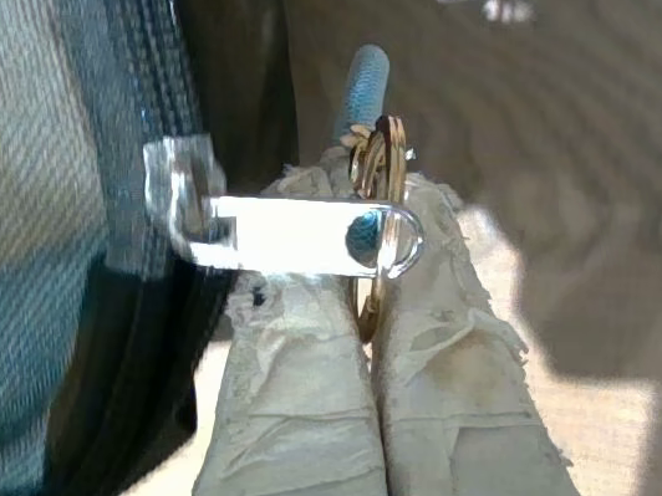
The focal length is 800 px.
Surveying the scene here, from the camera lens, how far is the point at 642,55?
0.27 metres

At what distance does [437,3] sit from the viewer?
0.27 m

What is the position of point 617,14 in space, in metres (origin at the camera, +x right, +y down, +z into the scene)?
(0.092, -0.075, 0.264)

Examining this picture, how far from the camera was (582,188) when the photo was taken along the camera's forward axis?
11.44 inches

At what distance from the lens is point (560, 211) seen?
0.967 ft

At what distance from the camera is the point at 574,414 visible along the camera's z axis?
13.10 inches

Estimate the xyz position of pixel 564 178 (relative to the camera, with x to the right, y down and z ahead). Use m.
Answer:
(0.082, -0.025, 0.289)

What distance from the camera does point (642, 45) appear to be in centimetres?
26.7

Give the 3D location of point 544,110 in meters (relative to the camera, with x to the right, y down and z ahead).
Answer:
(0.072, -0.047, 0.279)

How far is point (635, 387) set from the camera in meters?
0.33

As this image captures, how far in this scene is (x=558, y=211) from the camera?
295mm

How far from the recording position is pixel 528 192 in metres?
0.29
